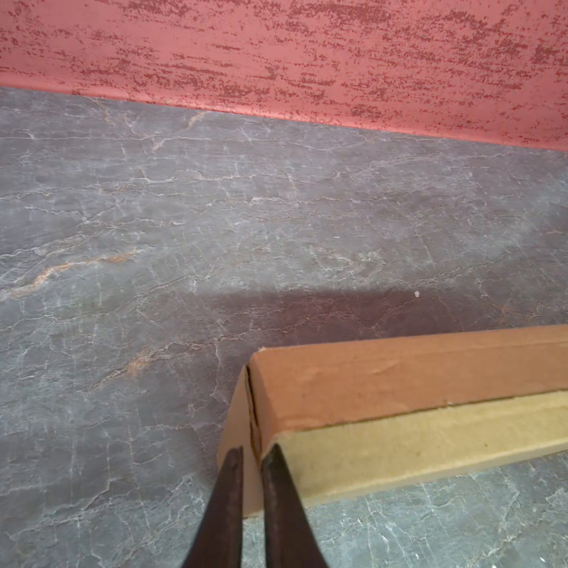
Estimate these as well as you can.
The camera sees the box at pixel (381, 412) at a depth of 4 inches.
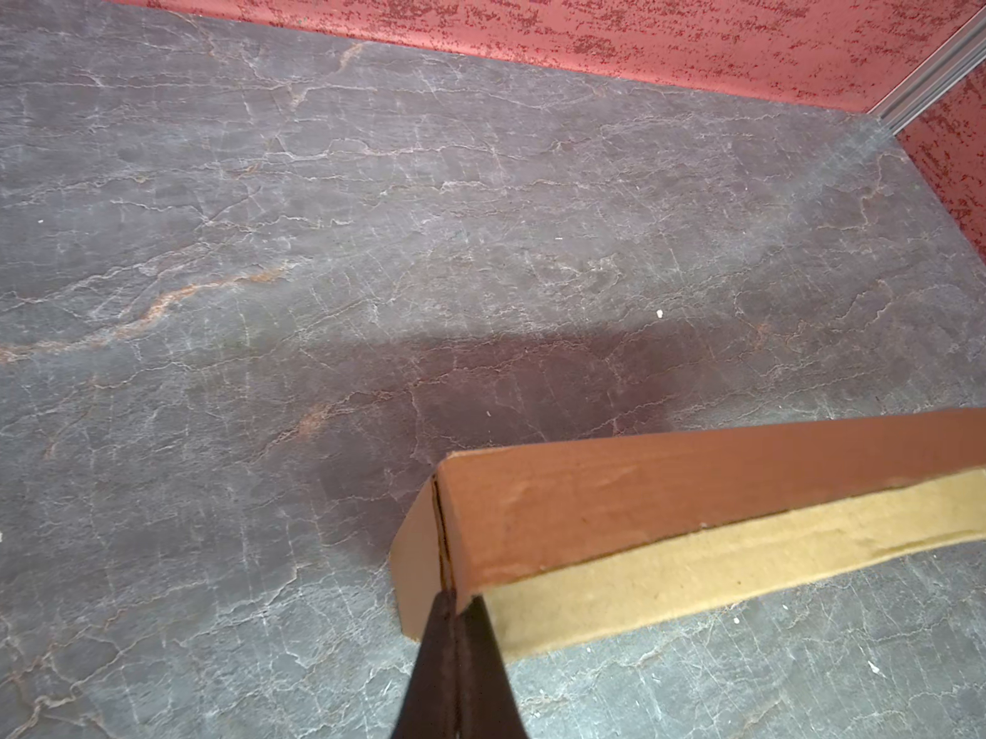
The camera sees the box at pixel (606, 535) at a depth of 4 inches.
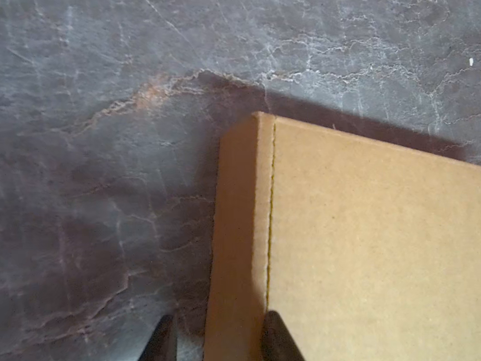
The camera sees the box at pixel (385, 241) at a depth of 5 inches.
